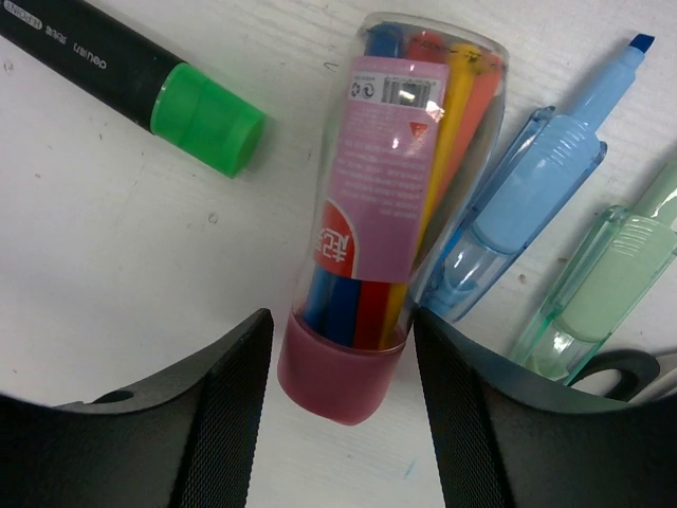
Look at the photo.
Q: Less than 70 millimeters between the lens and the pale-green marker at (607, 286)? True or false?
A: false
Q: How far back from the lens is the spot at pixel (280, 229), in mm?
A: approximately 161 millimeters
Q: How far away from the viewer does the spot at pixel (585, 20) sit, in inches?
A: approximately 5.1 inches
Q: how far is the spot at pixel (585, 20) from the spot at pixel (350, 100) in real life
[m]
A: approximately 0.084 meters
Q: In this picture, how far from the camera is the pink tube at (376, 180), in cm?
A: approximately 11.0 centimeters
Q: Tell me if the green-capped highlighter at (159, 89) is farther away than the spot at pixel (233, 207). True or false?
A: false
